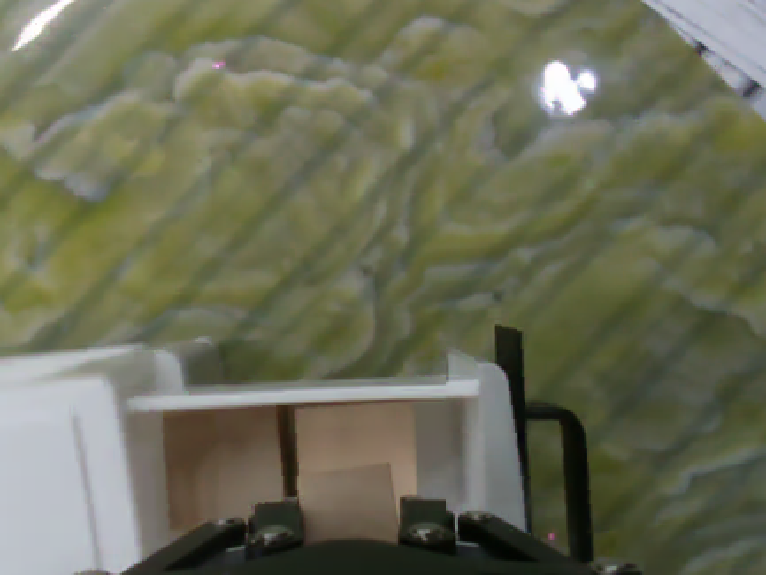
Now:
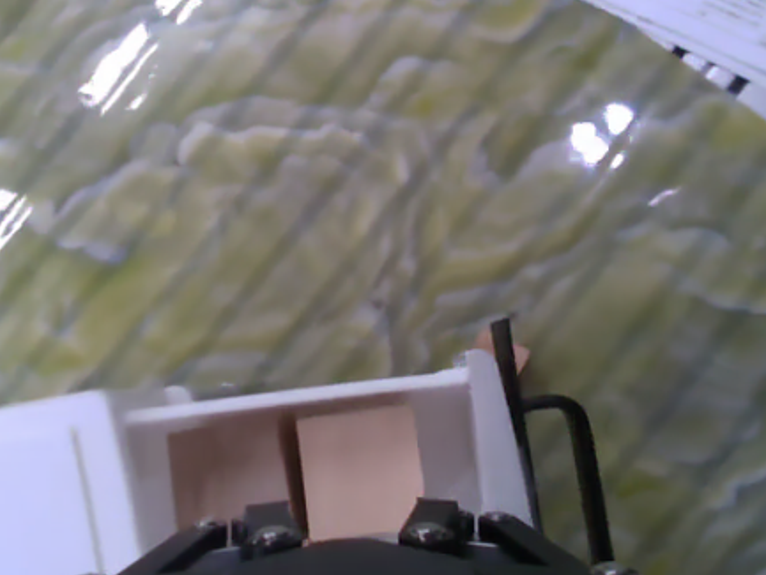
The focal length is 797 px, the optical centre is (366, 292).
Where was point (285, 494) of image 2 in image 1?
[280, 482]
